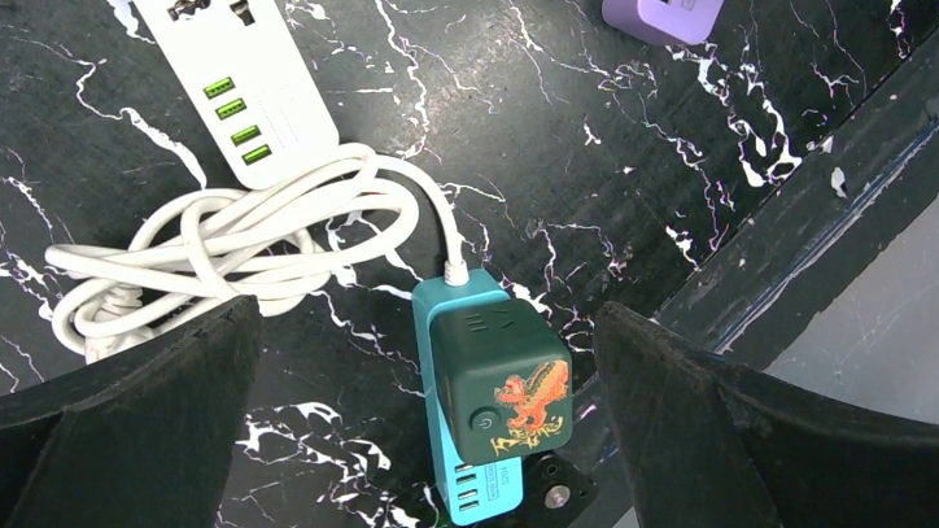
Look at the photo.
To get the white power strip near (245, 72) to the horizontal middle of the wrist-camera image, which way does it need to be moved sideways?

Right

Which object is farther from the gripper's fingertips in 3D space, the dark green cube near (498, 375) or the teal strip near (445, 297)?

The teal strip

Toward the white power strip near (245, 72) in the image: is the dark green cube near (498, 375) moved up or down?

Up

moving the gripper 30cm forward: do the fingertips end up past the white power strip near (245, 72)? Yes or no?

Yes

